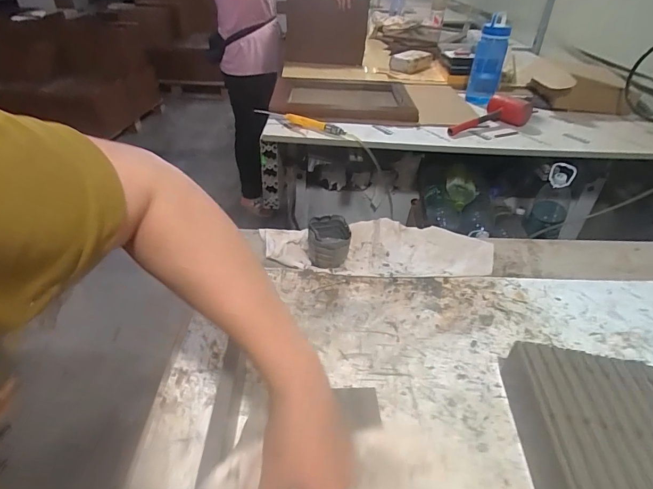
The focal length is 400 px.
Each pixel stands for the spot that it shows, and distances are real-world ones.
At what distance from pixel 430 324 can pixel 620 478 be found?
25.2 cm

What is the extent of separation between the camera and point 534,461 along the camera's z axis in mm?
420

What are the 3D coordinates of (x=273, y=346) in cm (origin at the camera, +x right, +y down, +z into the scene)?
(-3.8, 7.3, 28.7)

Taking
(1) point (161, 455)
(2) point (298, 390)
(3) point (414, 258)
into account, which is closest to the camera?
(2) point (298, 390)

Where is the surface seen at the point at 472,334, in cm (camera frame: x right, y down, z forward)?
(19.9, 12.2, 54.1)

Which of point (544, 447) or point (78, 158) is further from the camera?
point (544, 447)

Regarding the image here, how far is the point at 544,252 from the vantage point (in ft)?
2.288

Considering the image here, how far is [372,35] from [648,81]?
144.6 centimetres

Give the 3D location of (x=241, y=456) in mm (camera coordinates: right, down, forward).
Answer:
(-67, 167, 314)

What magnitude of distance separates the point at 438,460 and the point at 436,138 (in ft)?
3.183

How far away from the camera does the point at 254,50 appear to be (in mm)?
2133

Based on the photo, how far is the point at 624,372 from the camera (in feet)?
1.401

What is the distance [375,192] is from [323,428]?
1.373 meters

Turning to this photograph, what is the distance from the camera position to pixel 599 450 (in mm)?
359

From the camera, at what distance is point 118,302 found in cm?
189.9

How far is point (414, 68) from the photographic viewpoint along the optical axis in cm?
173.4

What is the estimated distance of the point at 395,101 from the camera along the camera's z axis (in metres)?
1.440

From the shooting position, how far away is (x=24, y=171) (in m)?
0.203

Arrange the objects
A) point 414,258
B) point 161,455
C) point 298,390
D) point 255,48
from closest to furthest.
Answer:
point 298,390
point 161,455
point 414,258
point 255,48

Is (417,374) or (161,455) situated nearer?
(161,455)

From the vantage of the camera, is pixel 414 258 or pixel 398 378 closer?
pixel 398 378

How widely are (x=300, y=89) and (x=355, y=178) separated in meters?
0.423

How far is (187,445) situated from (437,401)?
274 millimetres
